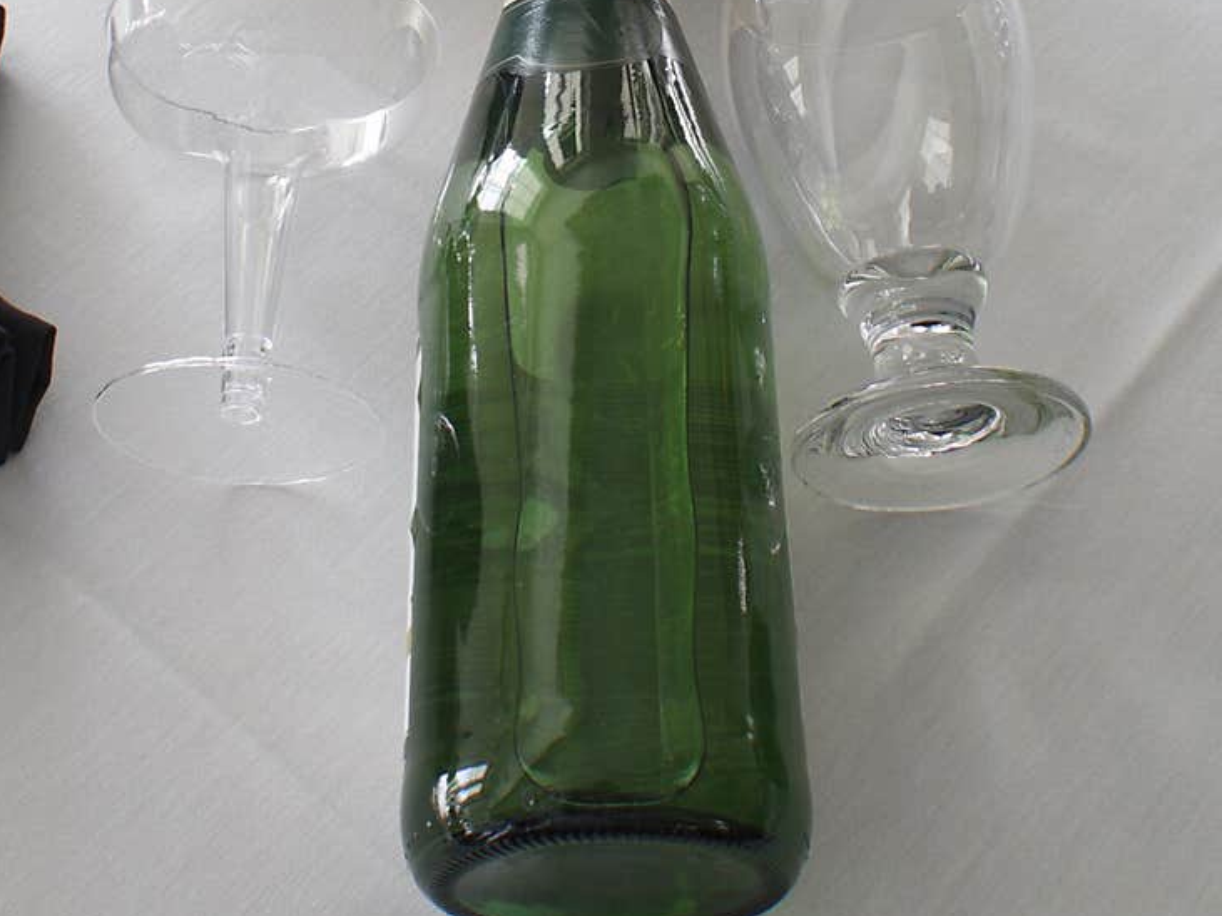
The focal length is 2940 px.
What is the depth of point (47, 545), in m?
0.751
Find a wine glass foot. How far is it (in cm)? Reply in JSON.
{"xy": [941, 440], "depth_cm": 72.5}
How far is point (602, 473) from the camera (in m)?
0.683
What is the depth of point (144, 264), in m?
0.805
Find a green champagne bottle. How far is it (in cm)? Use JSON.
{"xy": [594, 453], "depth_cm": 68.6}
